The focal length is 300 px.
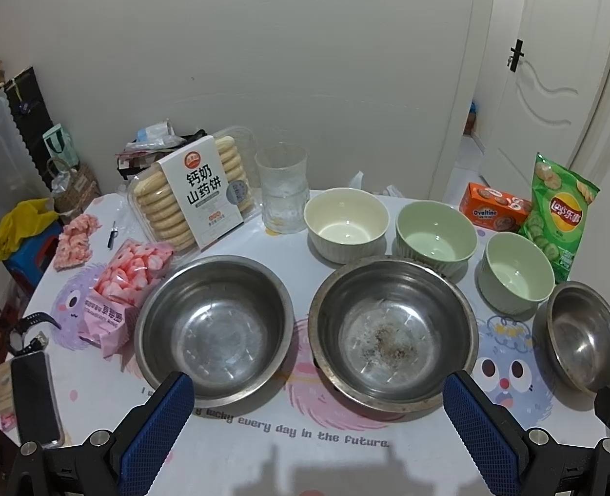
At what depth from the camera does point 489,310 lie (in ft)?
1.142

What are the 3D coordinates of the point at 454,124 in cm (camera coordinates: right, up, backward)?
(51.2, 45.1, -90.5)

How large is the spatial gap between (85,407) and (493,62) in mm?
2420

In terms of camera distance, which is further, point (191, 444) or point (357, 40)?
point (357, 40)

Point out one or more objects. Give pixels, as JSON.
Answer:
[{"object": "glass", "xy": [282, 196]}]

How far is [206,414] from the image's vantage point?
280 mm

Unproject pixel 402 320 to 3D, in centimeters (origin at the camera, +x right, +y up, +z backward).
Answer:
(12.0, -8.7, -34.7)

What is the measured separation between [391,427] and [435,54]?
0.982 metres

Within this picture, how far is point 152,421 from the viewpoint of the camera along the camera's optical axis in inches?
2.81

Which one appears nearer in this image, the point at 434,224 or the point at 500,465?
the point at 500,465

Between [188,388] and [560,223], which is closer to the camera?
[188,388]

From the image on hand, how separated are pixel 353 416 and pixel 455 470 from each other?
0.433ft

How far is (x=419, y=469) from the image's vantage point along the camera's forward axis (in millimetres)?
228

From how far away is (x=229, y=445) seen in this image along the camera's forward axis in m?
0.257

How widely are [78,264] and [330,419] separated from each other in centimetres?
50.4

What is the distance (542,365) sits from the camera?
284 mm

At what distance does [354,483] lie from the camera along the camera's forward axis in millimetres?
225

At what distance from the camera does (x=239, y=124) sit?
1029 mm
